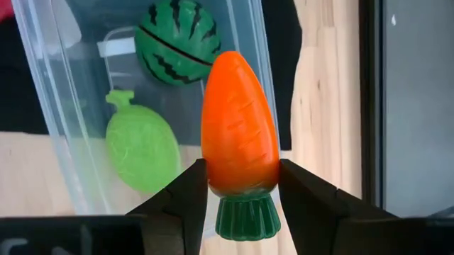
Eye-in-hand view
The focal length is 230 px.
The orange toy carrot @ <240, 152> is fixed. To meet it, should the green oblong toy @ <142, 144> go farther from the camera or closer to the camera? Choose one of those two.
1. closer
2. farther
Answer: 1
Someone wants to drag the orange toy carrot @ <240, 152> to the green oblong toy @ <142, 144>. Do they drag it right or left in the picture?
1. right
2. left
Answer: 2
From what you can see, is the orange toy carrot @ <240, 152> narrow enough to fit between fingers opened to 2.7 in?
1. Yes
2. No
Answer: 1
